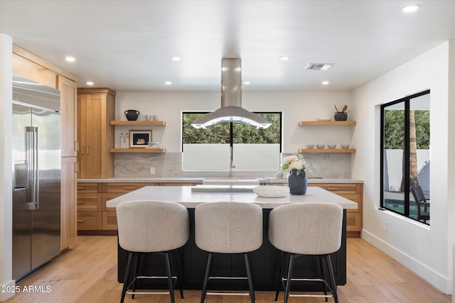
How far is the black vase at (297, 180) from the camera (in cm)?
360.0
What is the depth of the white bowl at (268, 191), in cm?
335.0
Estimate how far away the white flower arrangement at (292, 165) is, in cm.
364.1
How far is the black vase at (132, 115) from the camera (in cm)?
606.6
